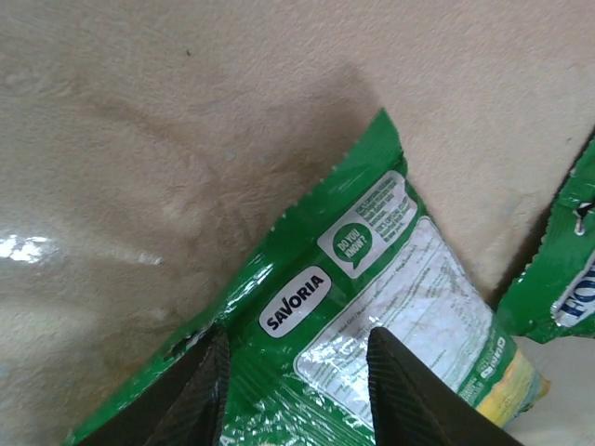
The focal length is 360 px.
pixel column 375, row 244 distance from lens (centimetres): 10
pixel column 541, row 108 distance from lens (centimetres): 12
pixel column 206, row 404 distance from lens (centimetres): 8
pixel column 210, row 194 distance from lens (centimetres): 9
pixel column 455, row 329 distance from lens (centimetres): 11
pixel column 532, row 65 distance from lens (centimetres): 11
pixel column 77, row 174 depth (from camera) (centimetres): 8
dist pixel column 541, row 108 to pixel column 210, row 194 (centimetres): 11
